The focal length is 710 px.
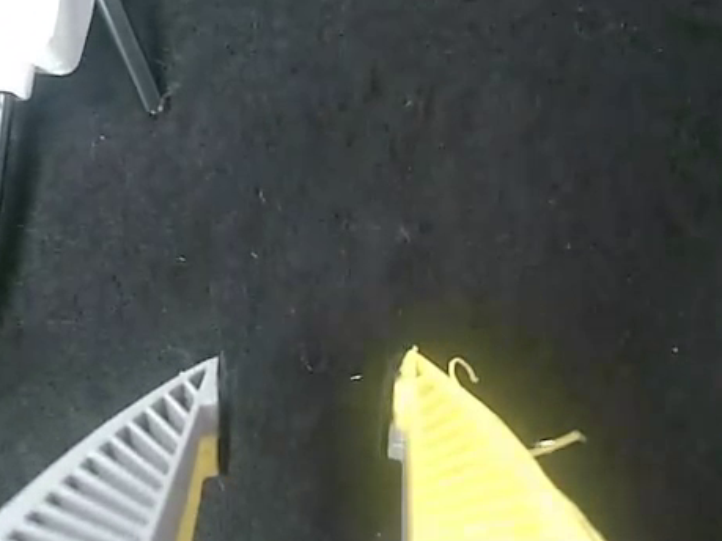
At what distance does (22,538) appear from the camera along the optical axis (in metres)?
0.080

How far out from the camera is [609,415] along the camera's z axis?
0.489 ft

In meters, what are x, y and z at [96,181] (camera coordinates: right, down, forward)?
(-0.058, -0.020, 0.153)

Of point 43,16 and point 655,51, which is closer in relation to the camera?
point 43,16

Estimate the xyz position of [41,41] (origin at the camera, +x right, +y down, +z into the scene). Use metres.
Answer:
(-0.065, -0.047, 0.142)

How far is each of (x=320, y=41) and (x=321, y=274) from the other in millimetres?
53

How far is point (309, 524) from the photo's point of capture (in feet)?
0.470

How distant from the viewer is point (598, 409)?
0.149 m

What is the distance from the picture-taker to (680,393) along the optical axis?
15.0 cm

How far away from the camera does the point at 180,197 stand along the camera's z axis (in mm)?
154

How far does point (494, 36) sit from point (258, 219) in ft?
0.215

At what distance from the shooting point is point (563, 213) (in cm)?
15.6

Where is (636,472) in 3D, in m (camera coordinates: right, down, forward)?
(0.054, 0.040, 0.147)

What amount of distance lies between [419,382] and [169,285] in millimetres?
65

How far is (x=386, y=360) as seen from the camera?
14.9 cm

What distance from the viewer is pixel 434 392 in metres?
0.109

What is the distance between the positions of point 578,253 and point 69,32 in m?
0.116

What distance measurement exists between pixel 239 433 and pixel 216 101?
2.86 inches
